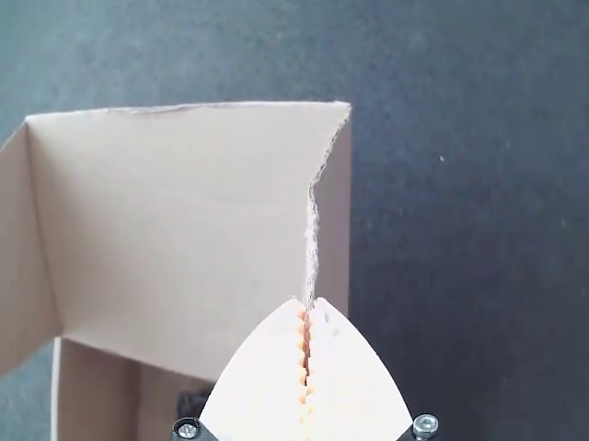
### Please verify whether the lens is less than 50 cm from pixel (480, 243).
yes

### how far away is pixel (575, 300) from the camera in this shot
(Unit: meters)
approximately 0.264 m

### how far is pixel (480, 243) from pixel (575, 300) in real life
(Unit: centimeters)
approximately 7.4 cm

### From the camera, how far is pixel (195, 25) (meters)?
approximately 0.387 m

